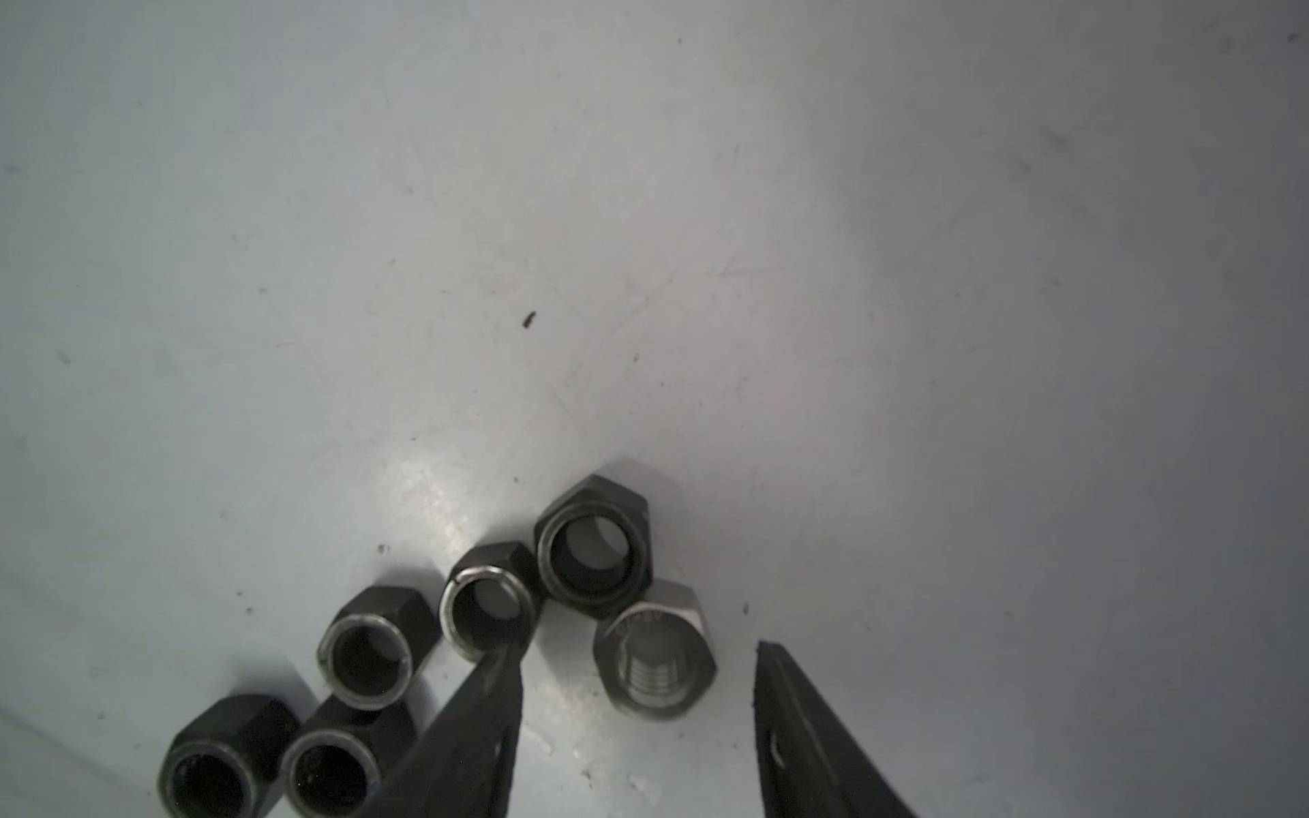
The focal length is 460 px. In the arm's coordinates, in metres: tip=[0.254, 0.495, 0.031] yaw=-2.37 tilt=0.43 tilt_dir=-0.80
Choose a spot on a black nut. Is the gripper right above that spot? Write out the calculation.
Black nut: at (488, 612)
Going straight down, the gripper lands at: (643, 657)
Gap right in the image: about -0.035 m
Gap up in the image: about 0.007 m
Image right, in the arm's axes = (cos(yaw), sin(yaw)) = (cos(-2.37), sin(-2.37)) = (-0.717, -0.697)
Image up, in the arm's axes = (-sin(yaw), cos(yaw)) = (0.697, -0.717)
Move = gap right * image right + gap up * image up = -0.035 * (-0.717, -0.697) + 0.007 * (0.697, -0.717) = (0.030, 0.019) m
Goal = tip + move = (0.254, 0.495) + (0.030, 0.019) = (0.284, 0.514) m
Distance to move = sqrt(0.030^2 + 0.019^2) = 0.036 m
Lined up (within 0.02 m)? 0.036 >= 0.02, so no
